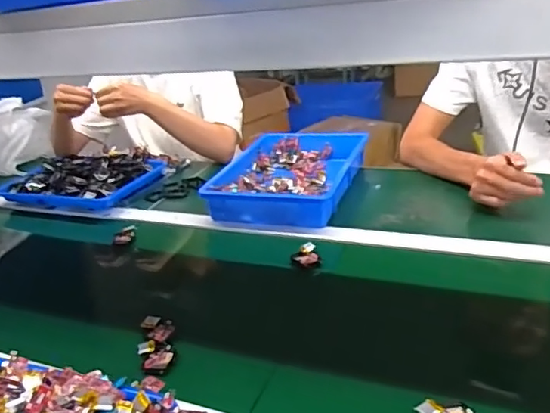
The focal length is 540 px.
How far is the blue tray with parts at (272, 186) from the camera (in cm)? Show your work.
Endpoints: (207, 181), (352, 180)
Real size ≈ 29.7 cm
Size in the image = sqrt((352 - 207)^2 + (181 - 180)^2) = 145 px
Depth = focal length * real size / size in the image = 540 * 29.7 / 145 = 110.6 cm
